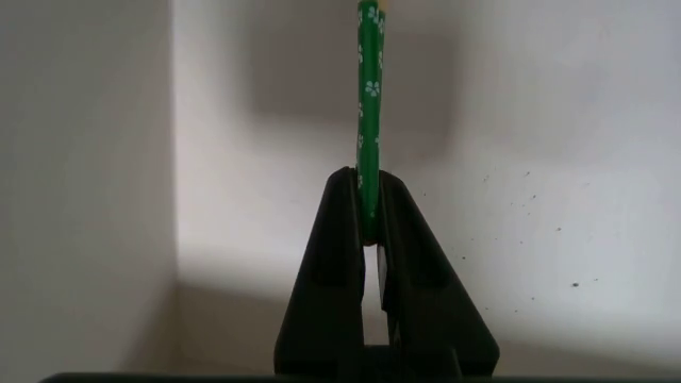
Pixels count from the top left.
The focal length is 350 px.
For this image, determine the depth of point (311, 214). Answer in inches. approximately 7.1in
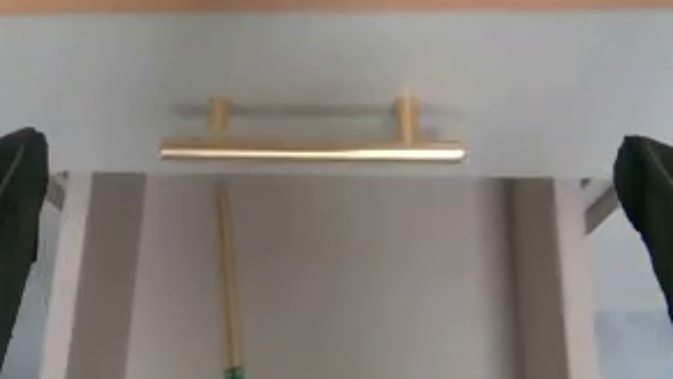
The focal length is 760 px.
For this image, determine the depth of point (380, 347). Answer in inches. approximately 23.8in
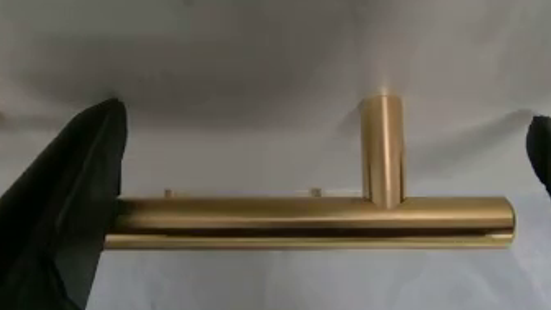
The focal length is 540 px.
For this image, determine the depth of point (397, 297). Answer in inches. approximately 18.9in
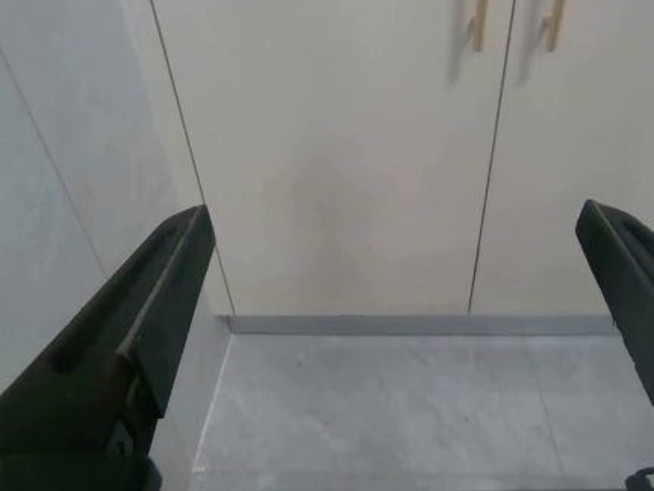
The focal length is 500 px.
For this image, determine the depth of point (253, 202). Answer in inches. approximately 26.9in
